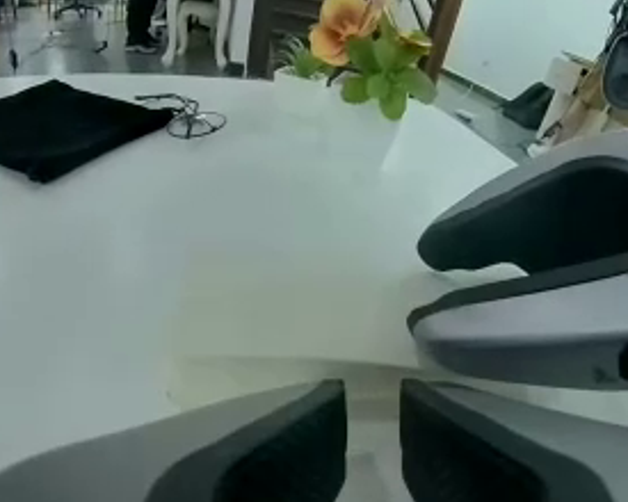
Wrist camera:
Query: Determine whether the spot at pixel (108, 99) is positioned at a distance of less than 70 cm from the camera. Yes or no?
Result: Yes
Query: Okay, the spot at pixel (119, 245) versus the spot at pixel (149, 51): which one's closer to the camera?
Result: The spot at pixel (119, 245)
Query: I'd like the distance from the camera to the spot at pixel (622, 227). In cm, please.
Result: 9.9 cm
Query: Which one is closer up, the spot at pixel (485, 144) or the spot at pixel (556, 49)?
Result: The spot at pixel (485, 144)
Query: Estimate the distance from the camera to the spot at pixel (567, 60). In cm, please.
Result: 174.2 cm
